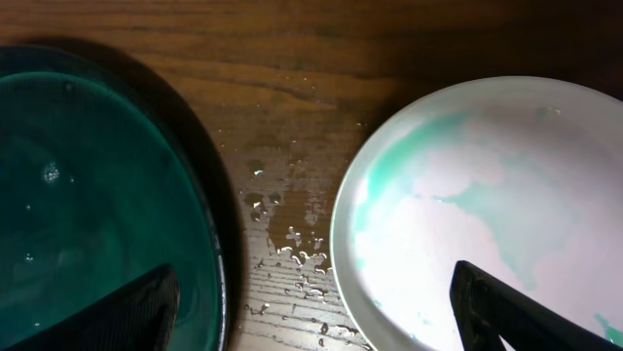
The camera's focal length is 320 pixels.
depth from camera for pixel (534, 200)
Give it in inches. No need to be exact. I'd estimate 7 in.
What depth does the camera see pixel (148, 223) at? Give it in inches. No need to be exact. Close to 10 in.
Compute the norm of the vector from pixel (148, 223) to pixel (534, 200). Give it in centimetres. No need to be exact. Just about 27 cm.
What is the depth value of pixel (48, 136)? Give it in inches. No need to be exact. Roughly 10 in from the viewpoint.
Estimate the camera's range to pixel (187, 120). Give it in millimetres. 236 mm or so.
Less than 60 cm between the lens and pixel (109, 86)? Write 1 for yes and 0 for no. 1
